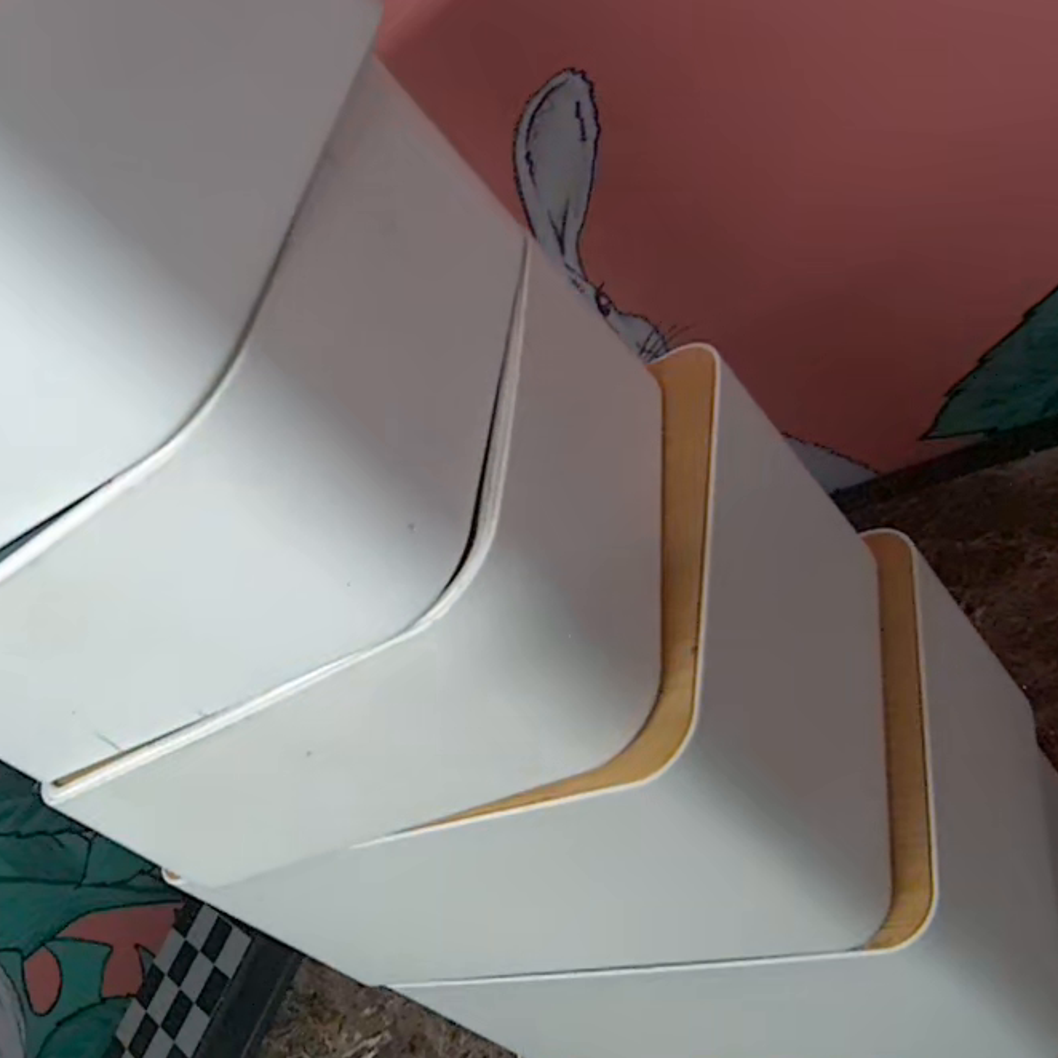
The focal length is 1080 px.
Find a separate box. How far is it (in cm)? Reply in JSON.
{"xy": [507, 692], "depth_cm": 22.6}
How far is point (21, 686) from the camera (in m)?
0.262
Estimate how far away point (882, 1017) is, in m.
0.306
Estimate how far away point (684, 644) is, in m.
0.242
